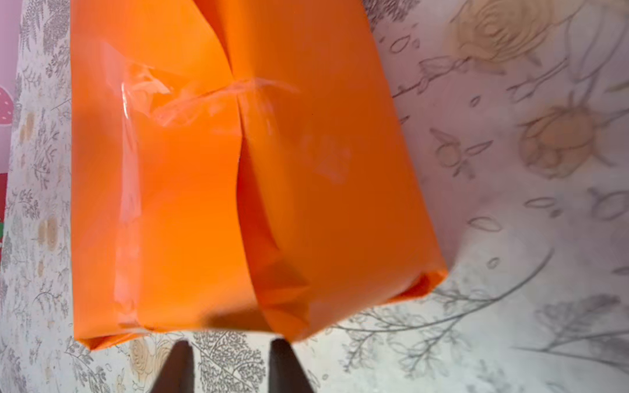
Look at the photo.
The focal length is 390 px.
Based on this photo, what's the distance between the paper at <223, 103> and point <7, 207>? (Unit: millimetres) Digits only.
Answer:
635
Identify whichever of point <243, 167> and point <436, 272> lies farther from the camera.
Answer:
point <436, 272>
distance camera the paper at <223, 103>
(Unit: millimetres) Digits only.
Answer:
100
